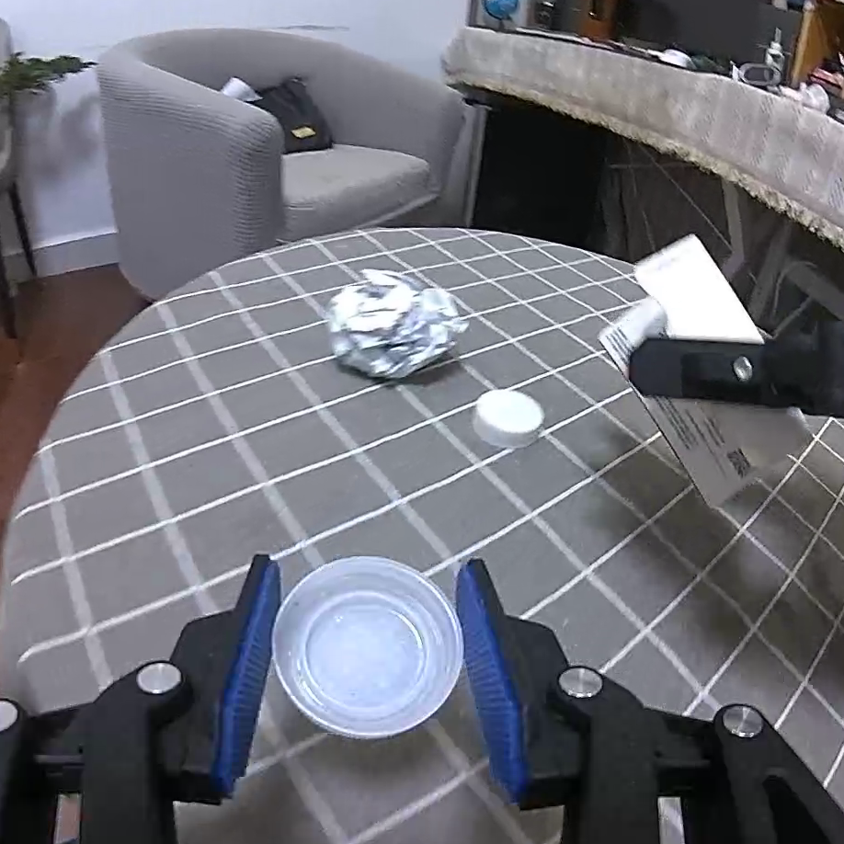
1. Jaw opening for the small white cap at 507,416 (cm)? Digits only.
3.1
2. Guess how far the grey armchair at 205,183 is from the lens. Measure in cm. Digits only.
82.6
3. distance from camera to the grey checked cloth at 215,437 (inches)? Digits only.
9.2
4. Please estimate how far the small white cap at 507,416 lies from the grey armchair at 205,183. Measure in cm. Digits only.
77.4
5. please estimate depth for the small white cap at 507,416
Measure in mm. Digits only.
241
